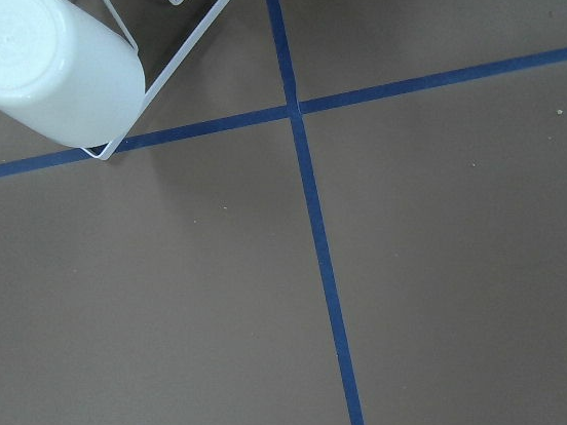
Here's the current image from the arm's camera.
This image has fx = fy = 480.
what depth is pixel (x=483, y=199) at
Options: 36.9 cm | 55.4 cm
36.9 cm
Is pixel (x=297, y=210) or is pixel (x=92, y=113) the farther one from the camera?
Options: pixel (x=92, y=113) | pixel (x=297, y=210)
pixel (x=297, y=210)
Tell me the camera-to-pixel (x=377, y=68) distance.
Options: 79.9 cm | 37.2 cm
37.2 cm
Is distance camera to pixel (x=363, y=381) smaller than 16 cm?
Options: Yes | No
No
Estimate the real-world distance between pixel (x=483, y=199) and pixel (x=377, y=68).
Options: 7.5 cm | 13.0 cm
13.0 cm
